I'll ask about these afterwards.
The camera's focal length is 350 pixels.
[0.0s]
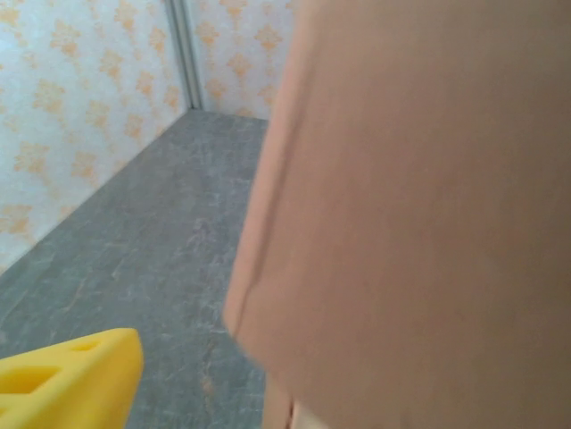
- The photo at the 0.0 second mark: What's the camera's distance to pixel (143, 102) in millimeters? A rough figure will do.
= 725
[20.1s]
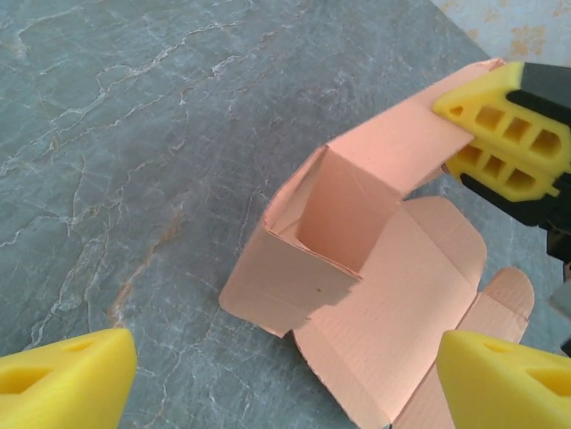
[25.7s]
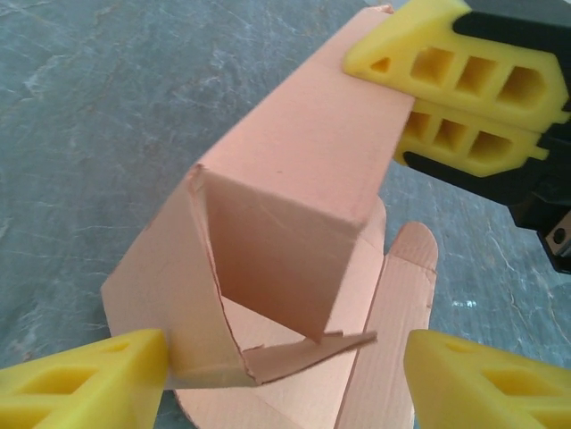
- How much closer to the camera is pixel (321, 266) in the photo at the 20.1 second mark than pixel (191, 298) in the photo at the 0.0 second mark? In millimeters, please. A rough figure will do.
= 324
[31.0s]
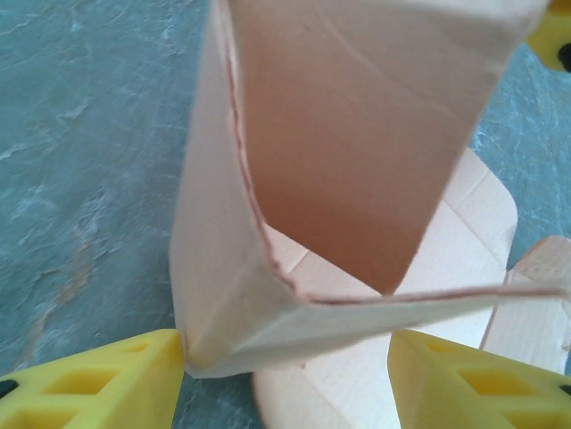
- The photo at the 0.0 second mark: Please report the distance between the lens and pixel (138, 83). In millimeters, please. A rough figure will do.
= 701
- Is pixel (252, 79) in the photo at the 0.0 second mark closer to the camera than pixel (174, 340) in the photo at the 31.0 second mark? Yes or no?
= No
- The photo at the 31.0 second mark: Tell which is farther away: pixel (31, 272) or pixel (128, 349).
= pixel (31, 272)
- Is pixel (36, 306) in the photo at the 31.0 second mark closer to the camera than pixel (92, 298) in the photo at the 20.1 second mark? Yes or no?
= Yes
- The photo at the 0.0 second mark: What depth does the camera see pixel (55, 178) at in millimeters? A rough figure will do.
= 567
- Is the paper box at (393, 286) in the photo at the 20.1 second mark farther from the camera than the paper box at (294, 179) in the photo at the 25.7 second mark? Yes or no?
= Yes
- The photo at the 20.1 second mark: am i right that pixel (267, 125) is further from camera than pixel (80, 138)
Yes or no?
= Yes
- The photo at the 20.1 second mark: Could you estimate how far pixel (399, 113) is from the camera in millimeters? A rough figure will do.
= 165
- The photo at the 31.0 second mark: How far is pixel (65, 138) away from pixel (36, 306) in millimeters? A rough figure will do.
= 62
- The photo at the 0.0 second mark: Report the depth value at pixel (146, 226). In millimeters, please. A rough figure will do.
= 551
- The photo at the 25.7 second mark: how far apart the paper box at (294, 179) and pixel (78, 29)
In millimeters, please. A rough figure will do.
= 238
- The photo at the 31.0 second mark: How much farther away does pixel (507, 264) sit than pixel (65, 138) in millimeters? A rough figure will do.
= 87
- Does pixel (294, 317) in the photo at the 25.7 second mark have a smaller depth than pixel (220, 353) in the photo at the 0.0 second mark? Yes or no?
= Yes
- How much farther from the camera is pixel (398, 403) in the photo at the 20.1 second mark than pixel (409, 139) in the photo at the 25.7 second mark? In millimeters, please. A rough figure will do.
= 107
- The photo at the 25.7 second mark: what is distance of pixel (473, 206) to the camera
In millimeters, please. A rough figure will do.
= 383
